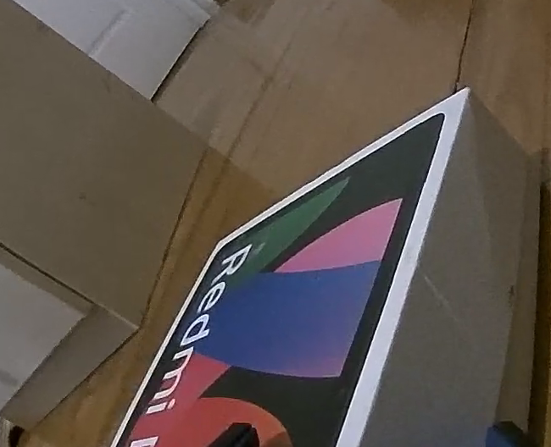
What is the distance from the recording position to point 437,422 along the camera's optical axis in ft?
0.43

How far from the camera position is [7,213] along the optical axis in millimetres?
524

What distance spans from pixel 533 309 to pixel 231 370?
0.305 feet

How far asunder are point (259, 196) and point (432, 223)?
34.0 cm

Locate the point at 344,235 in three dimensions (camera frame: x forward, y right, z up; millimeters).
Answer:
(189, 21, -4)

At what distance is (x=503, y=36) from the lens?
12.94 inches

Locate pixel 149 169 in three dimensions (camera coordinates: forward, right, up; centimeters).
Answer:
(67.6, -13.7, 5.9)

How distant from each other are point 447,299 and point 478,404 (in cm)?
2.7

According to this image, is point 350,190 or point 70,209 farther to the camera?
point 70,209

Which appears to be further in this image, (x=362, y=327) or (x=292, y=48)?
(x=292, y=48)

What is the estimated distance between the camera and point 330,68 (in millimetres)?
553

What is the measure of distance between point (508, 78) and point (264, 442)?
0.764ft

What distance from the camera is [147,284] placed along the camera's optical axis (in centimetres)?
59.2

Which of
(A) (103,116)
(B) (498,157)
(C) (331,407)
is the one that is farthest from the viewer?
(A) (103,116)

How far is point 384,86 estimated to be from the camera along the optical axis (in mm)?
426

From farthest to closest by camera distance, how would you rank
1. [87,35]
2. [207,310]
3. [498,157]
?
1. [87,35]
2. [207,310]
3. [498,157]

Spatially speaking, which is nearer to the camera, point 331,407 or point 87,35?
point 331,407

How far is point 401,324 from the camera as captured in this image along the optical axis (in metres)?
0.14

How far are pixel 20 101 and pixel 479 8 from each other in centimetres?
44.4

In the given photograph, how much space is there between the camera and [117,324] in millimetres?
554

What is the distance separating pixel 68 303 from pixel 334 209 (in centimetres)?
38.0

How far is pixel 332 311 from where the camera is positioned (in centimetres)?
16.3

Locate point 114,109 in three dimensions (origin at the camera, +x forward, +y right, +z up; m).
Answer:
(0.690, -0.182, 0.130)
